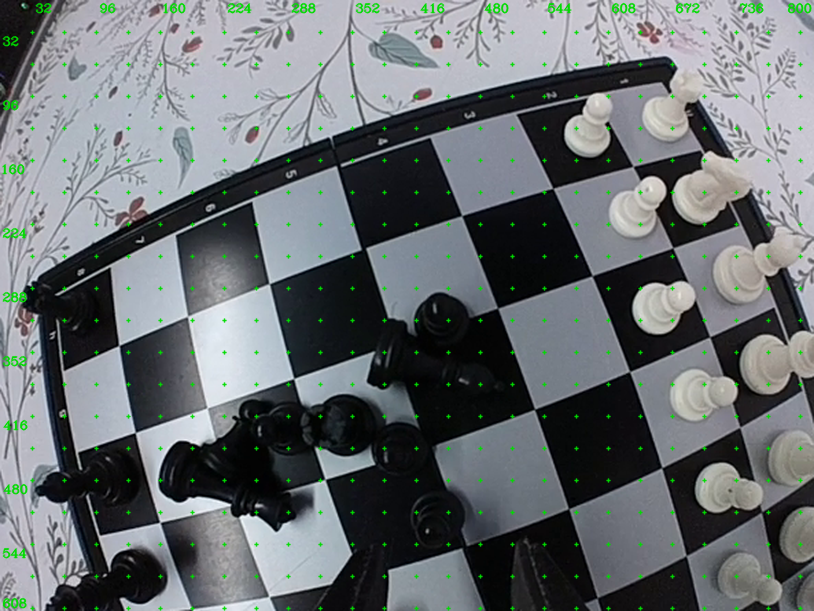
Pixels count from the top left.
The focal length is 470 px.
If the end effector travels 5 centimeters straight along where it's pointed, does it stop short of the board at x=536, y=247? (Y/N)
Y
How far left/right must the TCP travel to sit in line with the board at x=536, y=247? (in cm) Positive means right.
2.8
